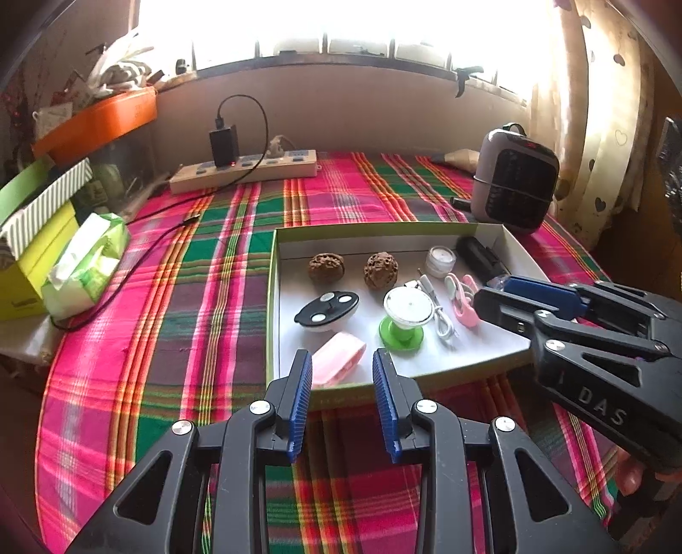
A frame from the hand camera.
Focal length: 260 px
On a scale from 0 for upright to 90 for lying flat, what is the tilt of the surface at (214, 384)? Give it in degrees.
About 90 deg
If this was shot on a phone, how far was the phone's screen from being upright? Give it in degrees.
About 44 deg
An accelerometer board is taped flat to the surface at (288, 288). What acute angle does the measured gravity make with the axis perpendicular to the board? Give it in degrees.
About 1 deg
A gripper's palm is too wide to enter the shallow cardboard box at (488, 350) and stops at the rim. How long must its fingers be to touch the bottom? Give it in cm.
About 3.5cm
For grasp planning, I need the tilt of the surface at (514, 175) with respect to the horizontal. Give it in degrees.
About 84 deg
